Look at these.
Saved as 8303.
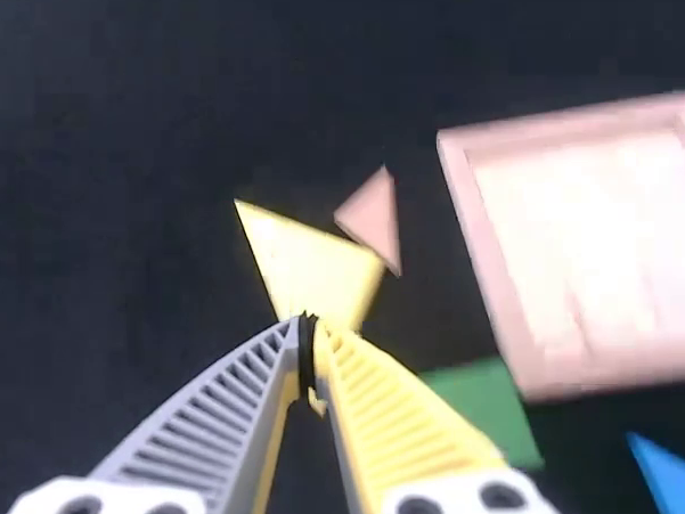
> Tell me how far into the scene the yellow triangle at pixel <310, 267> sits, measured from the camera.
22.4cm.
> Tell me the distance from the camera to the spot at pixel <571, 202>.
It's 23.6cm away.
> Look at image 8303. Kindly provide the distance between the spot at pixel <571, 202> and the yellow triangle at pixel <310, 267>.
Looks like 12.1cm.
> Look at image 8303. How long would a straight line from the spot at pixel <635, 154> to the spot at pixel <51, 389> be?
Looks like 27.6cm.
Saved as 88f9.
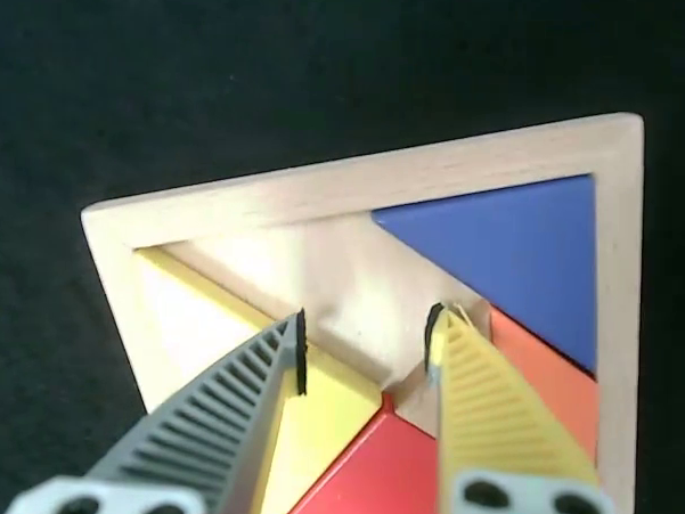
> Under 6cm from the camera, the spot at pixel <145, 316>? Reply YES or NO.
NO
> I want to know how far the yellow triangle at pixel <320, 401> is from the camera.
About 12.8cm from the camera.
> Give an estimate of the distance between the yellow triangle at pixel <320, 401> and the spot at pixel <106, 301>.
approx 5.8cm
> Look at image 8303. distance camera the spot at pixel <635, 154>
24.7cm, roughly.
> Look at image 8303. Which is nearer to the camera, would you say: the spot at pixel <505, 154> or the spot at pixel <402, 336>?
The nearer one is the spot at pixel <402, 336>.
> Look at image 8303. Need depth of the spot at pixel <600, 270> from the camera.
It's 22.0cm away.
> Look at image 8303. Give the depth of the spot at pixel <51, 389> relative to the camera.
About 20.8cm from the camera.
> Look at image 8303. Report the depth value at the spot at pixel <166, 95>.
Roughly 28.1cm from the viewpoint.
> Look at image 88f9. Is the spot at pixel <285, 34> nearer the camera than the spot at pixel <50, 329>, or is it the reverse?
The spot at pixel <285, 34>, by the look of it.
